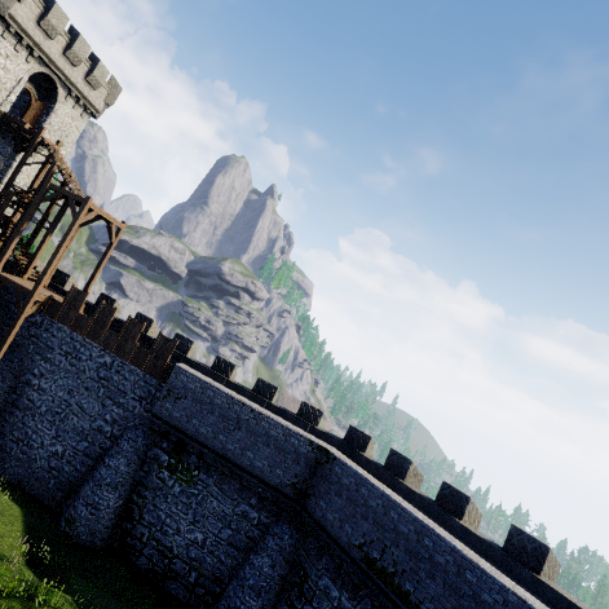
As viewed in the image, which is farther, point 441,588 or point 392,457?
point 392,457

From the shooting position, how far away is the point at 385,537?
1563 centimetres

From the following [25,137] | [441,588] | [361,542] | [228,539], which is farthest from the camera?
[25,137]

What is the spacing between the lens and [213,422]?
19726 mm

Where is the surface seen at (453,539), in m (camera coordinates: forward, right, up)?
(14.66, 4.72, -7.63)

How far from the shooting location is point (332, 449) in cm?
1948

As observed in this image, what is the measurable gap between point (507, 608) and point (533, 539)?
15.7 ft

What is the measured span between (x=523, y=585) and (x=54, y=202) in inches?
1154

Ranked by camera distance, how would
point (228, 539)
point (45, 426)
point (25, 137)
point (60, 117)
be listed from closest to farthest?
point (228, 539)
point (45, 426)
point (25, 137)
point (60, 117)

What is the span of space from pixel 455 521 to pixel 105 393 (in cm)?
1712

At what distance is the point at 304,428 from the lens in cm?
2343

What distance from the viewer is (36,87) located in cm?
2687

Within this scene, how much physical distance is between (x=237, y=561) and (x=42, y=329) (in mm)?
15530

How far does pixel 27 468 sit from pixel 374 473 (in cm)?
1764

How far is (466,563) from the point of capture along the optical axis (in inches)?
537

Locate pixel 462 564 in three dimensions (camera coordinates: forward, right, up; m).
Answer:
(13.68, 4.65, -7.82)

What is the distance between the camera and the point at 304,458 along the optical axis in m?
19.2

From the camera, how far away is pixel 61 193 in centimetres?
2175

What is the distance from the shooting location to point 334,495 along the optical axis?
17795mm

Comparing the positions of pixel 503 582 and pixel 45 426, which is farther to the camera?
pixel 45 426

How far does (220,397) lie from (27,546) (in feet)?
31.2

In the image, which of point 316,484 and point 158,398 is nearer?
point 316,484

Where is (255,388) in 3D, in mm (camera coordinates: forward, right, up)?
(24160, -2989, -4818)
